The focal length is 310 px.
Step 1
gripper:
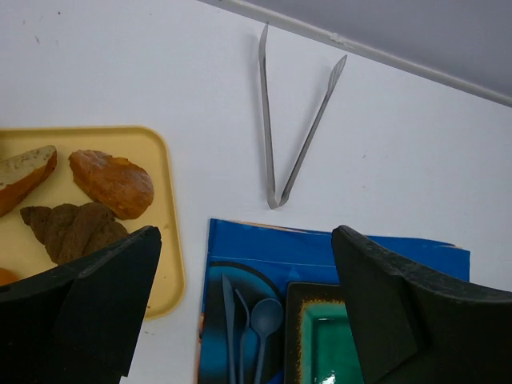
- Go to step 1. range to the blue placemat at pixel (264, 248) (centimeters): 39.0
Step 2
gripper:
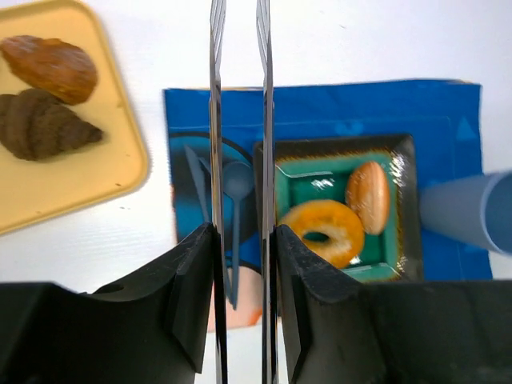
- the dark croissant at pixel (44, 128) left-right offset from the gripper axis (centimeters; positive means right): -20.0
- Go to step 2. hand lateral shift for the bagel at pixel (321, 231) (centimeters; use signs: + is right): 7.5
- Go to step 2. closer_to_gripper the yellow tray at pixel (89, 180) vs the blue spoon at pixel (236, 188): blue spoon
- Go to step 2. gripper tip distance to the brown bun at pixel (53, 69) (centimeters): 30.1
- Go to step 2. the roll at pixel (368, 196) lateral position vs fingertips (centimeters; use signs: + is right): 12.9
